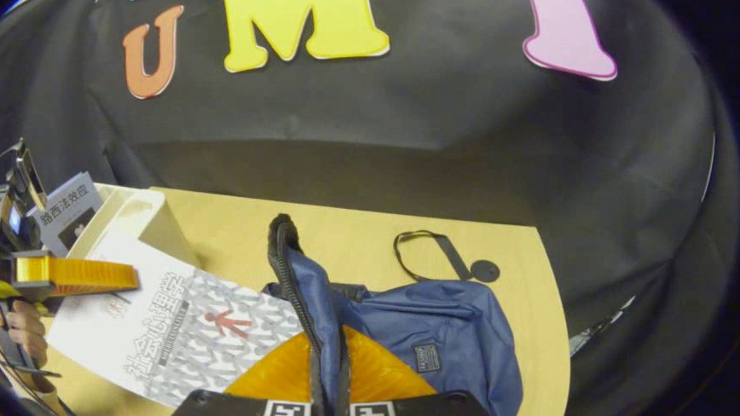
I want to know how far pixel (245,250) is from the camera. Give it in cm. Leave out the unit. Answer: 50.3
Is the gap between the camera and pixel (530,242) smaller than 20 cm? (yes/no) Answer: no
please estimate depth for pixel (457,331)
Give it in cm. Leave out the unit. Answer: 30.6
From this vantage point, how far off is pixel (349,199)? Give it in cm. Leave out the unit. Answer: 60.0
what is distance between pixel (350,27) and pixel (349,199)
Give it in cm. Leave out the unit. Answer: 40.5
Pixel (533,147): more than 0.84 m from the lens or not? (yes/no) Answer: no
